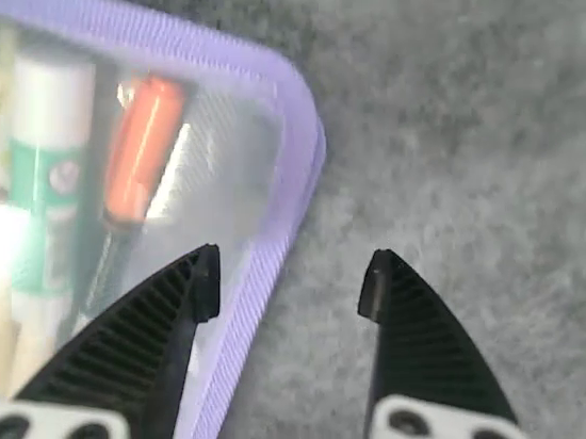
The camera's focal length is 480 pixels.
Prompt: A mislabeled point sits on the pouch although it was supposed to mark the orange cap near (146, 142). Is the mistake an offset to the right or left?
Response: right

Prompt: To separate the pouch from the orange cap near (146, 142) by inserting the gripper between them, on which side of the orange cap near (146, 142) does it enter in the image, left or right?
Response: right

